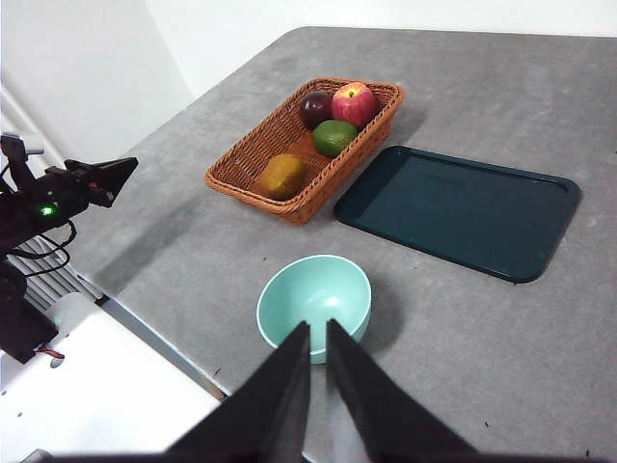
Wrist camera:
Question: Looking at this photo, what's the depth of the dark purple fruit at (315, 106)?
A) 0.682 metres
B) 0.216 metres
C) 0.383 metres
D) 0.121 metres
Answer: A

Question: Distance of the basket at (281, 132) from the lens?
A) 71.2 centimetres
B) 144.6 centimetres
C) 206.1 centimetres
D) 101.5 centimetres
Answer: A

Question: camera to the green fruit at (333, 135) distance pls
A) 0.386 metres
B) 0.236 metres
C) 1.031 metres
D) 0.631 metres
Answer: D

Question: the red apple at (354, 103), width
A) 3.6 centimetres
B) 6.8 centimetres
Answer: B

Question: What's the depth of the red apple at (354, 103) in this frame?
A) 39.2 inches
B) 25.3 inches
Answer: B

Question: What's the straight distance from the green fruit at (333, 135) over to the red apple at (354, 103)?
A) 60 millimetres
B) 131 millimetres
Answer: A

